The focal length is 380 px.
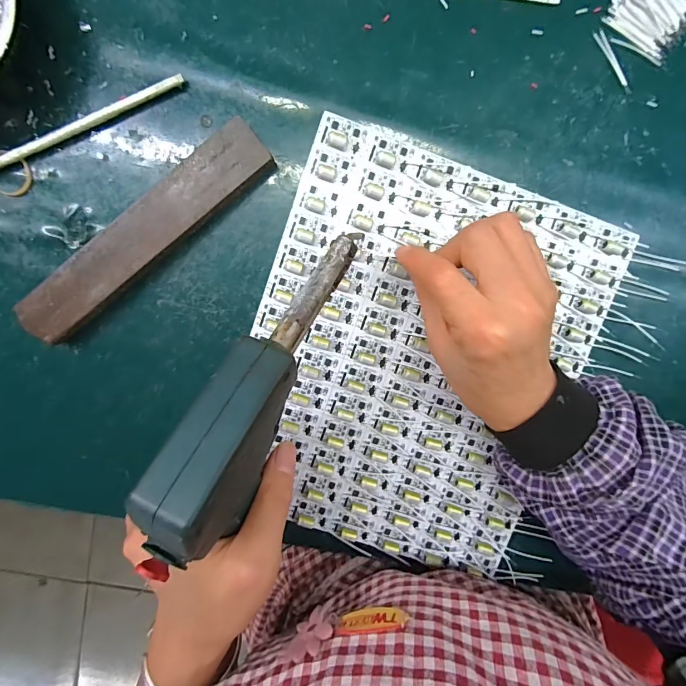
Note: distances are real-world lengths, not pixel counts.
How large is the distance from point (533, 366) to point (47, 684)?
6.473 feet

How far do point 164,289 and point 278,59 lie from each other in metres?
0.174

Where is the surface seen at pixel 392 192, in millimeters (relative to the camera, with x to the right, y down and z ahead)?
(34, -105, 257)

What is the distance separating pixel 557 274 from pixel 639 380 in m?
0.104

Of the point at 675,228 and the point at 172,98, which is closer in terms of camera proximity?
the point at 172,98

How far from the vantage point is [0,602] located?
1.234 meters

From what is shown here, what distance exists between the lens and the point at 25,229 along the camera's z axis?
252 millimetres

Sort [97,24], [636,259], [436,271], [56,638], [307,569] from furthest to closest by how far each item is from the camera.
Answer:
[56,638]
[307,569]
[636,259]
[97,24]
[436,271]

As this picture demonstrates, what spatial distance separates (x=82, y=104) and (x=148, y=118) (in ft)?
0.139

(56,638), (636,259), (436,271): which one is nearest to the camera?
(436,271)

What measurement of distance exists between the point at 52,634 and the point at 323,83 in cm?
187.7

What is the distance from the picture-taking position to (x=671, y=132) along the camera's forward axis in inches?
10.22

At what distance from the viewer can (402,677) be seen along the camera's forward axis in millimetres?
185

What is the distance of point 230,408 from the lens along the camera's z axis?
150mm

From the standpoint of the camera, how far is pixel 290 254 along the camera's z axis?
26.2 centimetres

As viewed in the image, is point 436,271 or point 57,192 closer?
point 436,271

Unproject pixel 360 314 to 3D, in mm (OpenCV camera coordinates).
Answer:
(13, -21, 271)

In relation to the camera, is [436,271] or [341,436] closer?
[436,271]

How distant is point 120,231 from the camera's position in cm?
24.3

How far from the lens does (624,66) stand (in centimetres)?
25.0

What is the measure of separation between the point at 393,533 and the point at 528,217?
25.8 cm

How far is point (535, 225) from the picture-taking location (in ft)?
0.869

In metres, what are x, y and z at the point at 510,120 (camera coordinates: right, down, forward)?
(0.116, -0.155, 0.254)
